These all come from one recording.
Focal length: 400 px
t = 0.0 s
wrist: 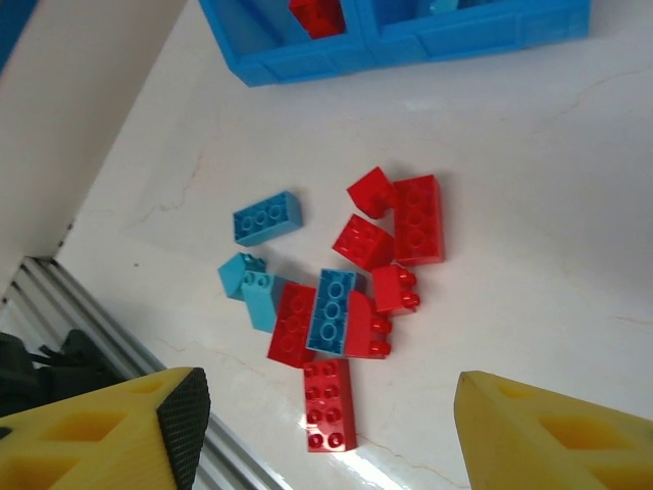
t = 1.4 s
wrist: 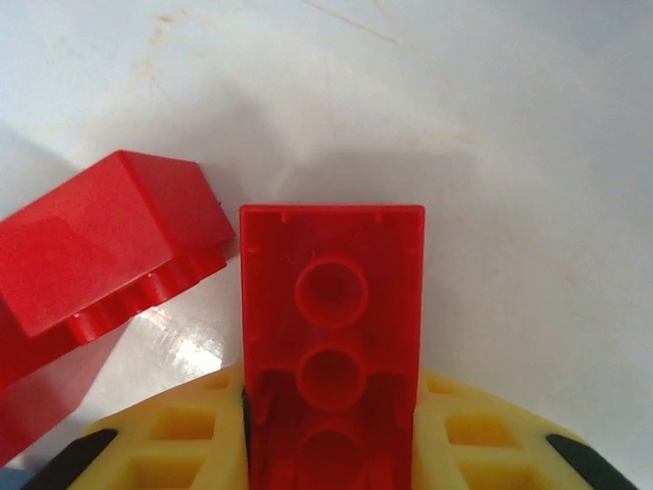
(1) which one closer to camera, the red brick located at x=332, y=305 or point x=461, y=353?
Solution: The red brick located at x=332, y=305, I think.
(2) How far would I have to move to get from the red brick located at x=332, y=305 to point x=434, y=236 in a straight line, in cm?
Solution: Around 3 centimetres.
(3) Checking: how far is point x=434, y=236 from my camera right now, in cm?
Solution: That's 9 centimetres.
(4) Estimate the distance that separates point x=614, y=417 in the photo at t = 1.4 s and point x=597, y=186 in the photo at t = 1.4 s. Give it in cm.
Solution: Estimated: 5 centimetres.
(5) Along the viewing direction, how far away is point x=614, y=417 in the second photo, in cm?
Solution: It's 9 centimetres away.
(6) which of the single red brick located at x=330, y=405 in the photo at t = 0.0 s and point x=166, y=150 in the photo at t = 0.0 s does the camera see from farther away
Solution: Point x=166, y=150 in the photo at t = 0.0 s, I'd say.
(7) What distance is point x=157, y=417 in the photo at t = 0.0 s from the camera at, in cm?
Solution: Depth: 7 centimetres.
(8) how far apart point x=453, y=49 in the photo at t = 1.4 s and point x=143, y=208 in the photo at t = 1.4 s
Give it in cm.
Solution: Roughly 7 centimetres.
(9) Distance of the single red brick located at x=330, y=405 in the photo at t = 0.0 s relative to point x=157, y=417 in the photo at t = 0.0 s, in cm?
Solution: I'd say 24 centimetres.
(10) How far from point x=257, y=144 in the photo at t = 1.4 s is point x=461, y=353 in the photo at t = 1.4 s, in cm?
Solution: approx 7 centimetres
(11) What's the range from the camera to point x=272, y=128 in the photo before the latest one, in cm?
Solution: 43 centimetres, roughly.
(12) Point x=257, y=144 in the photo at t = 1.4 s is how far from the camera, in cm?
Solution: That's 9 centimetres.
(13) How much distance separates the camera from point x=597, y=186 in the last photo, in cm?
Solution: Its depth is about 9 centimetres.
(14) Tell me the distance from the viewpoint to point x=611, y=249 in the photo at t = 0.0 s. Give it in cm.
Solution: Close to 25 centimetres.
